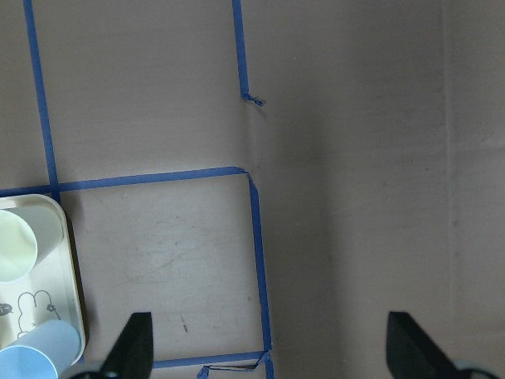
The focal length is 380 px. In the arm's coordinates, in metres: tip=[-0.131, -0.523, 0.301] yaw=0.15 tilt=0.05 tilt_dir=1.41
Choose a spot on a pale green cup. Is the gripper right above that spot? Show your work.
Pale green cup: at (5, 245)
Where the gripper would land: (252, 210)
Error right in the image ≈ -0.298 m
Error up in the image ≈ -0.032 m
Image right, in the arm's axes = (cos(yaw), sin(yaw)) = (cos(0.15), sin(0.15)) = (0.989, 0.149)
Image up, in the arm's axes = (-sin(yaw), cos(yaw)) = (-0.149, 0.989)
Move = error right × image right + error up × image up = -0.298 × (0.989, 0.149) + (-0.032) × (-0.149, 0.989) = (-0.290, -0.076) m
Target = tip + move = (-0.131, -0.523) + (-0.290, -0.076) = (-0.421, -0.599) m
Distance to move = √((-0.290)² + (-0.076)²) = 0.300 m
Lined up (within 0.02 m)? 0.300 ≥ 0.02, so no
